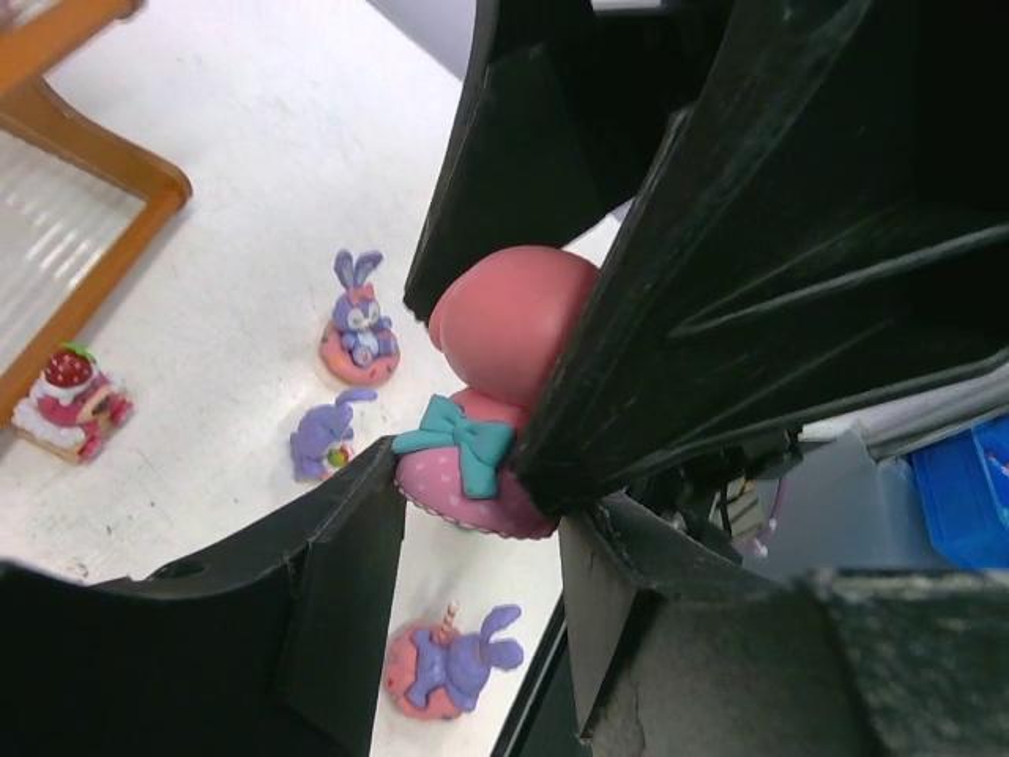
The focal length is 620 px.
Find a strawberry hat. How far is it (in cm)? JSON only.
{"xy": [71, 371], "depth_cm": 31.6}
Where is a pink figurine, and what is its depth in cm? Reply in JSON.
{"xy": [502, 322], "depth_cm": 11.5}
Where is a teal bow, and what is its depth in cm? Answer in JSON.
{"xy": [481, 440], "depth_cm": 11.6}
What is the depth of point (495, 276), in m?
0.12
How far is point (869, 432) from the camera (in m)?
0.82
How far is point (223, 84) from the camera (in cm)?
54.8
